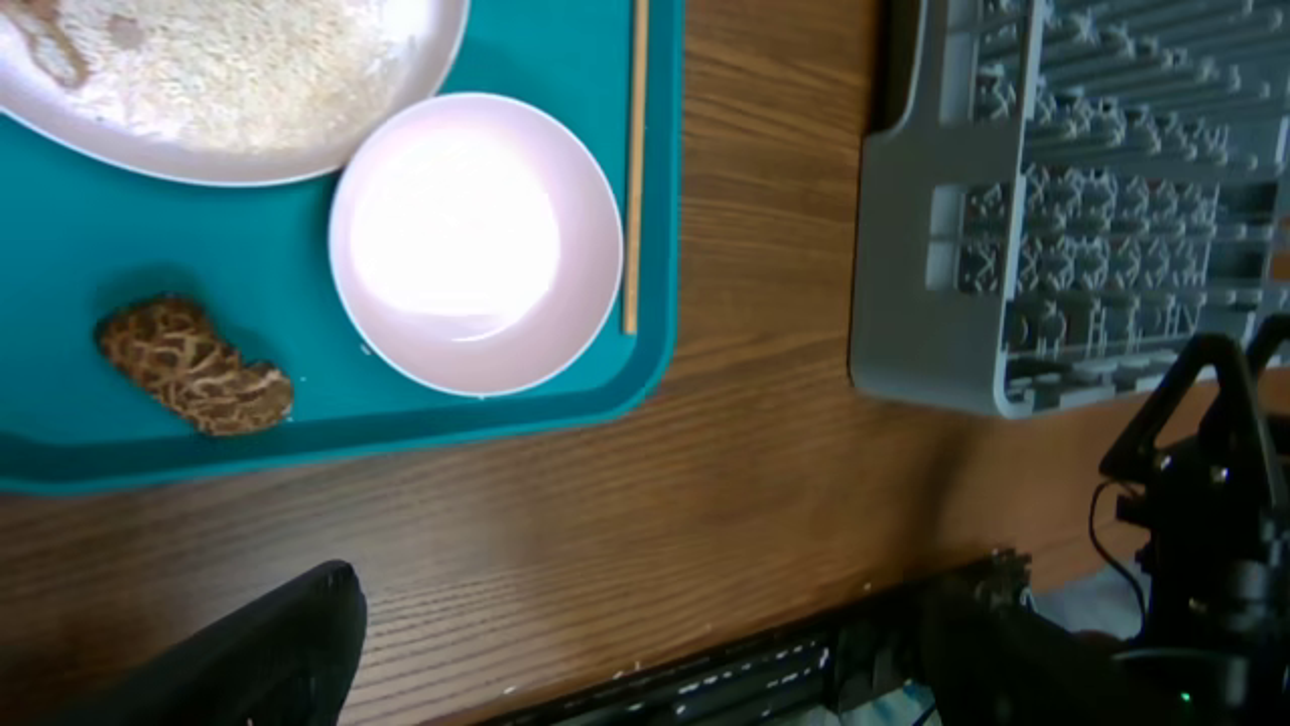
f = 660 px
How far is the pale bowl at (476, 243) from me, looking through this camera in mm? Answer: 292
Estimate the pale bowl at (476, 243)'s real width, not how big it looks in the image. Give it in mm. Answer: 120
